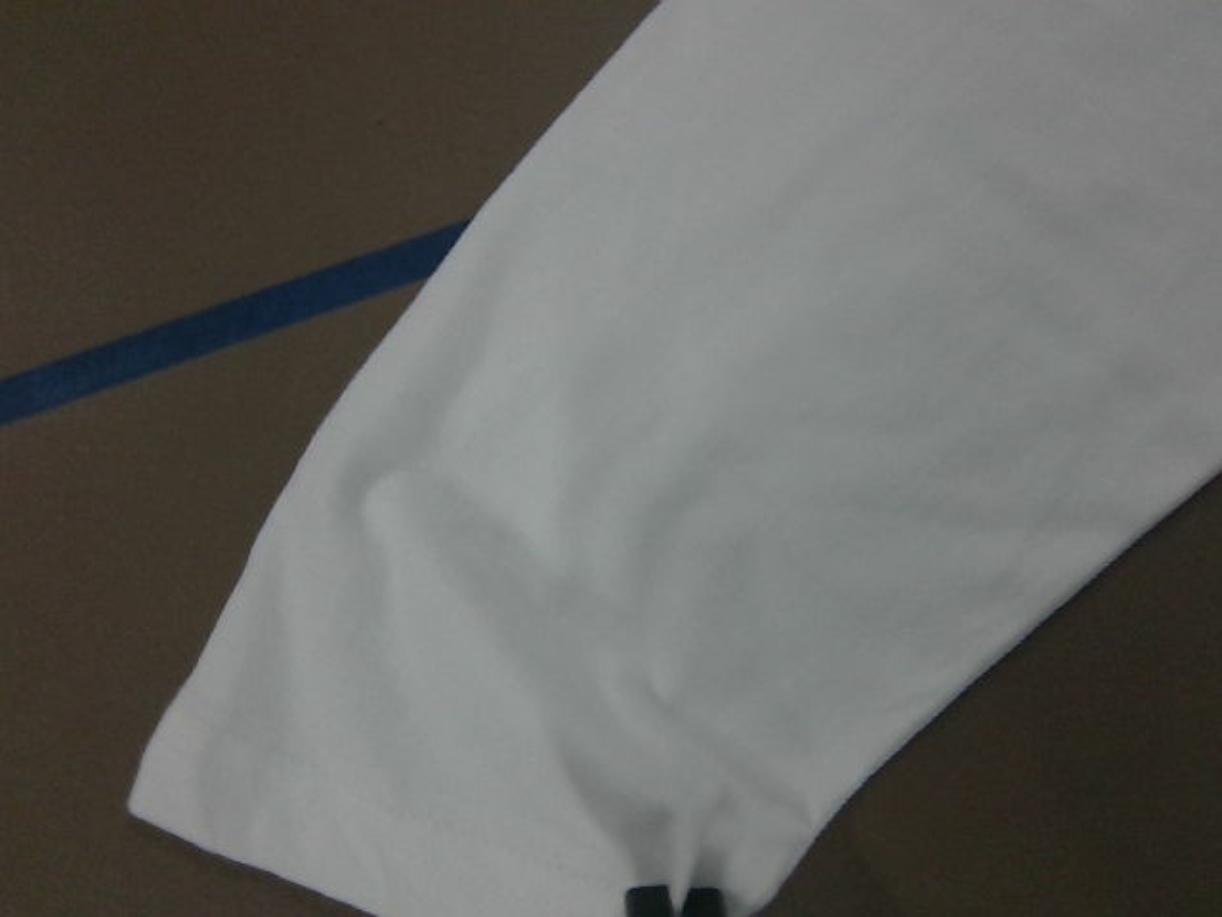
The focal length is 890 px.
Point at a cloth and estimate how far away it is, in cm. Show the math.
Pixel: (812, 363)
Edge pixels: (470, 227), (978, 674)
Size in pixels = sqrt((978 - 470)^2 + (674 - 227)^2) = 677 px
Actual size: about 14.4 cm
Distance from the camera = focal length * actual size / size in pixels = 890 * 14.4 / 677 = 18.9 cm
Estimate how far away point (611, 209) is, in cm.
19.9
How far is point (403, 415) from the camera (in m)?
0.19
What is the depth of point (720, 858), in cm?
17.5
